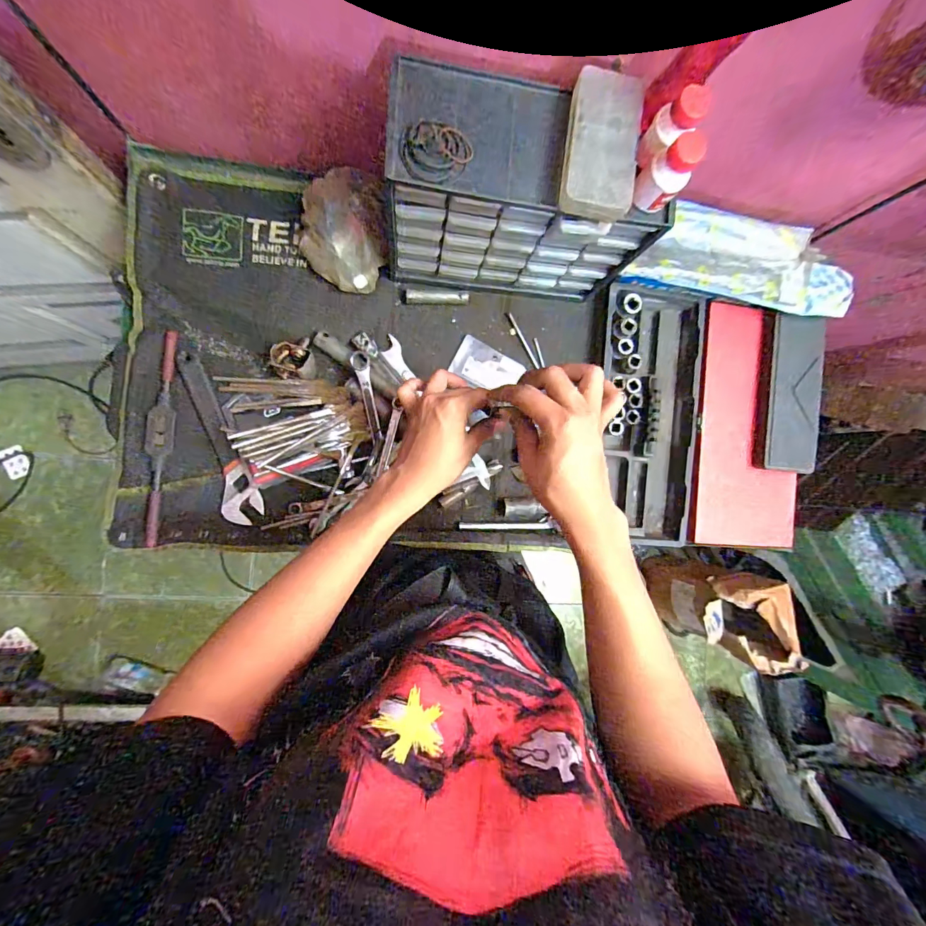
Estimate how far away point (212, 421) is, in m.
0.54
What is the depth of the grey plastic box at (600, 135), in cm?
39.9
